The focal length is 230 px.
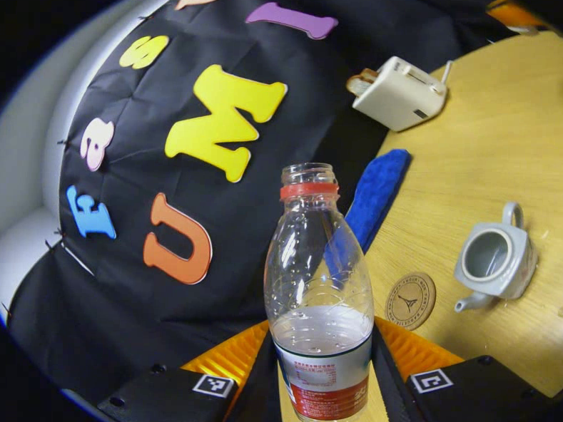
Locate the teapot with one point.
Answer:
(496, 259)

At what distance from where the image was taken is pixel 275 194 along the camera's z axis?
589 millimetres

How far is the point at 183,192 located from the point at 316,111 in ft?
1.472

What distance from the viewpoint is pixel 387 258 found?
35.4cm

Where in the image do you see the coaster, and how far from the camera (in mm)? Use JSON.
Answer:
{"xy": [410, 301], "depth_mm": 240}

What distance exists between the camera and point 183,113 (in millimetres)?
569

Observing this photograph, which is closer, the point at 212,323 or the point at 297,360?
the point at 297,360

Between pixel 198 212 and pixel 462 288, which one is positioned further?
pixel 198 212

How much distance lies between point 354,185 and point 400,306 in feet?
1.319

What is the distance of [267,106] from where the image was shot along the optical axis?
54.2cm

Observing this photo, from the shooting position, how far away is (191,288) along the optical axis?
0.660 m

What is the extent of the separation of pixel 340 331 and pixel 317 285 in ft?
0.090

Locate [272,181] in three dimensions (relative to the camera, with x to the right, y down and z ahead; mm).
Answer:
(-24, -87, 584)

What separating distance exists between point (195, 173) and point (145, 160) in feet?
0.684

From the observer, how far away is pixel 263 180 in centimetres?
58.8

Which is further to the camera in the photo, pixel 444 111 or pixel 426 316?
pixel 444 111

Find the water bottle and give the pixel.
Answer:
[318, 301]

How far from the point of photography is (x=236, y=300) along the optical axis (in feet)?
2.149

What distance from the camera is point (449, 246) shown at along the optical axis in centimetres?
22.5

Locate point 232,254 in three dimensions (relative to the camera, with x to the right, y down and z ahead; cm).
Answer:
(-14.6, 14.1, 63.6)
